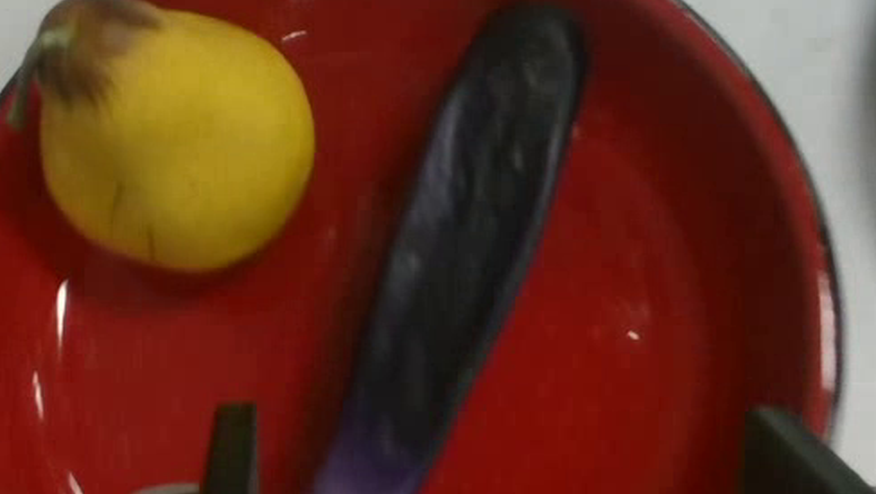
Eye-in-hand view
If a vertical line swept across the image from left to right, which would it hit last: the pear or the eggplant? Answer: The eggplant.
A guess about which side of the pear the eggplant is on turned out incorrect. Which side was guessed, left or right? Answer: Left.
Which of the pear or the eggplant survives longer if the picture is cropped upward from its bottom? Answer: The pear.
